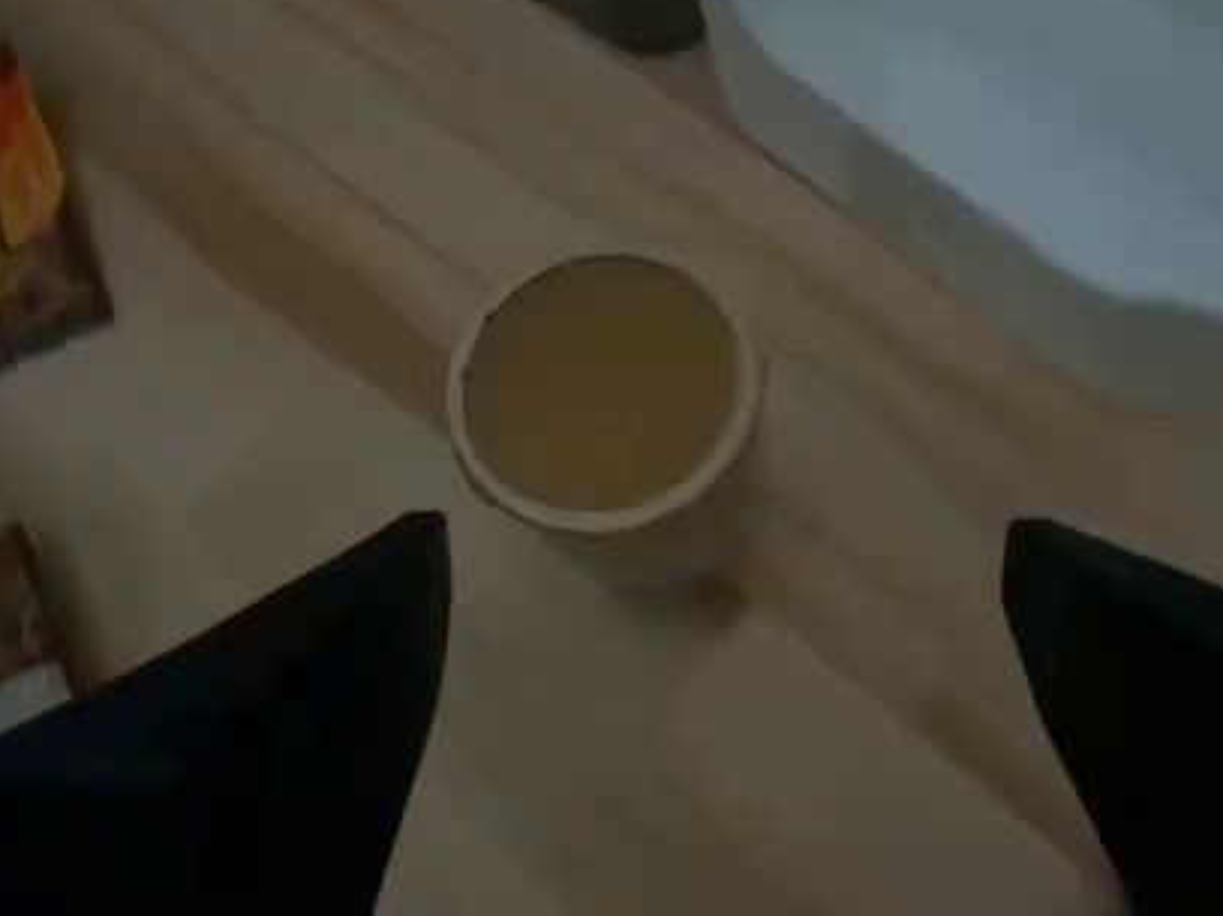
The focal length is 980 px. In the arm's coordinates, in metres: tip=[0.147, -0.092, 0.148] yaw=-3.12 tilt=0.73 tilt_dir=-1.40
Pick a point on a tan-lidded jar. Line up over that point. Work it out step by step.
Tan-lidded jar: at (596, 406)
Going straight down, the gripper lands at: (768, 661)
Error right in the picture ≈ -0.027 m
Error up in the picture ≈ 0.038 m
Picture right, in the arm's axes = (cos(yaw), sin(yaw)) = (cos(-3.12), sin(-3.12)) = (-1.000, -0.022)
Picture up, in the arm's axes = (-sin(yaw), cos(yaw)) = (0.022, -1.000)
Move = error right × picture right + error up × picture up = -0.027 × (-1.000, -0.022) + 0.038 × (0.022, -1.000) = (0.028, -0.037) m
Target = tip + move = (0.147, -0.092) + (0.028, -0.037) = (0.175, -0.129) m
Length of the move = √(0.028² + (-0.037)²) = 0.046 m
Lined up already (within 0.02 m)? 0.046 ≥ 0.02, so no
